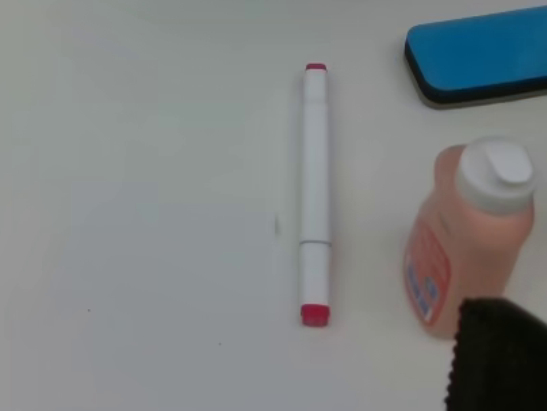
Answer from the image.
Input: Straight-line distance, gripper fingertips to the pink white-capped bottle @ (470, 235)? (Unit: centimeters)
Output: 21.3 cm.
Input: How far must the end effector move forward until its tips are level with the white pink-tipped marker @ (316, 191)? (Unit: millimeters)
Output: 261 mm.
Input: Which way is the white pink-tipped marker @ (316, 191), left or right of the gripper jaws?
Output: Right.
